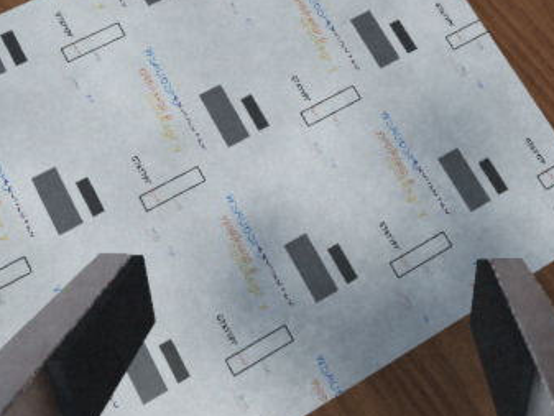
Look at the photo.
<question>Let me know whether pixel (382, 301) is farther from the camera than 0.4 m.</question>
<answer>No</answer>
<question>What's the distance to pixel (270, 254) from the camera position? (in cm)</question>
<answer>Around 21.4 cm.</answer>
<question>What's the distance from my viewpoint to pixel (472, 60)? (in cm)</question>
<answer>Around 22.3 cm.</answer>
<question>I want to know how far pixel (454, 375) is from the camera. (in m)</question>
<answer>Estimated at 0.197 m.</answer>
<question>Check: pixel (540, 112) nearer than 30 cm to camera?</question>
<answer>Yes</answer>
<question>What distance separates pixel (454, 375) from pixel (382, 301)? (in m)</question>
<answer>0.041 m</answer>
